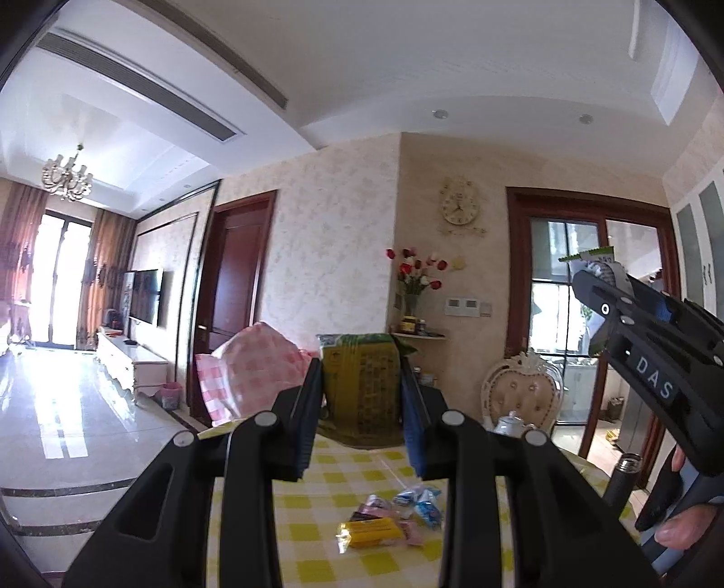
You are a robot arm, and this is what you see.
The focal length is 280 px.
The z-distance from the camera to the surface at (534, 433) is 0.2 ft.
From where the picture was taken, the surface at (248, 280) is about 7.4 ft away.
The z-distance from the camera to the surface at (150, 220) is 11.3 ft.
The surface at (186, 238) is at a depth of 8.9 ft.
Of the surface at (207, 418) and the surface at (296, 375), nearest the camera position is the surface at (296, 375).
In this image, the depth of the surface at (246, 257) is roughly 7.5 ft.
